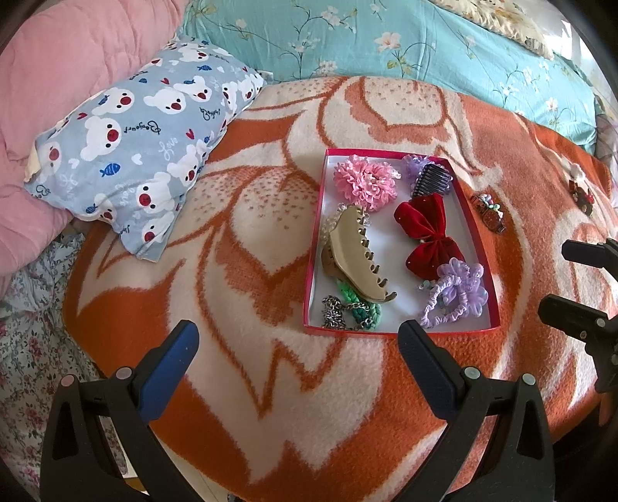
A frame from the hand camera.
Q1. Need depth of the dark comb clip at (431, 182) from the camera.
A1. The depth is 0.29 metres.

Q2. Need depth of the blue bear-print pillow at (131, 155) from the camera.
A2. The depth is 0.26 metres.

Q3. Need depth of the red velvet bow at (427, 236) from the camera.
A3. The depth is 0.25 metres.

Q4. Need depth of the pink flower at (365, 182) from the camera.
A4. The depth is 0.30 metres.

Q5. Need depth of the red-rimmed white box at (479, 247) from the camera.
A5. The depth is 0.23 metres.

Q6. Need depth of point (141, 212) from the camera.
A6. The depth is 0.30 metres.

